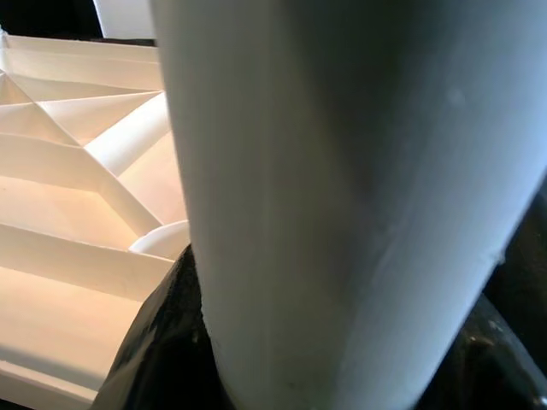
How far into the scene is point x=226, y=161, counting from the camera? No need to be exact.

5 centimeters.

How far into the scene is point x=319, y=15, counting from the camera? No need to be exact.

4 centimeters.

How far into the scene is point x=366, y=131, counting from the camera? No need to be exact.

4 centimeters.

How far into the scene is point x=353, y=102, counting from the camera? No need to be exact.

4 centimeters.

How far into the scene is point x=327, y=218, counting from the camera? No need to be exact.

5 centimeters.

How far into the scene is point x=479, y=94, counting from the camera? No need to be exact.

4 centimeters.

